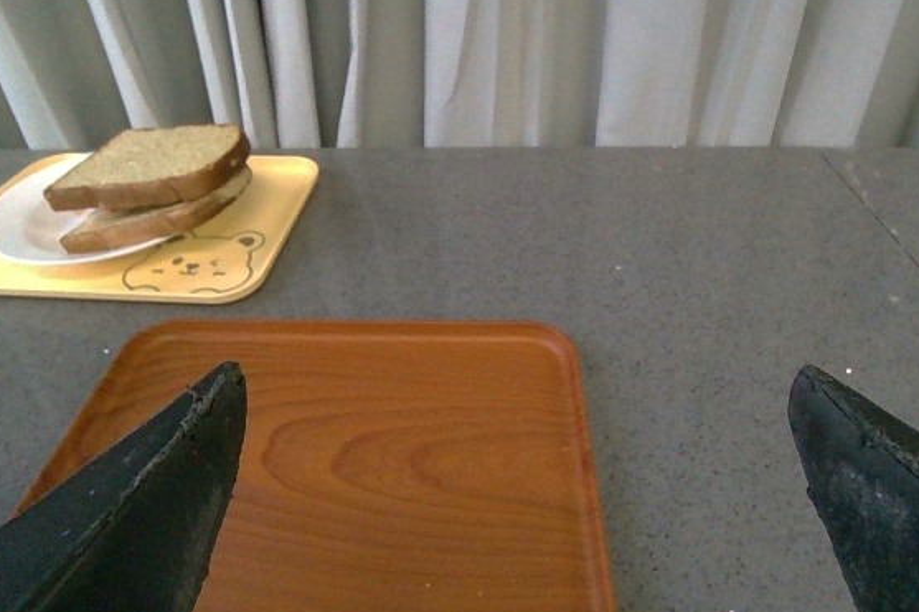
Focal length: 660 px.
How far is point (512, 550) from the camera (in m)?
0.329
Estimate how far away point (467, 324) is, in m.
0.459
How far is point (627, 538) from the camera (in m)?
0.335
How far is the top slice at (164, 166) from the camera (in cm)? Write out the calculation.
Physical size ≈ 14.6 cm
Edge pixels: (67, 173), (244, 161)
Apparent size = √((244 − 67)² + (173 − 161)²) = 177 px
Depth = focal length × physical size / apparent size = 660 × 14.6 / 177 = 54.4 cm
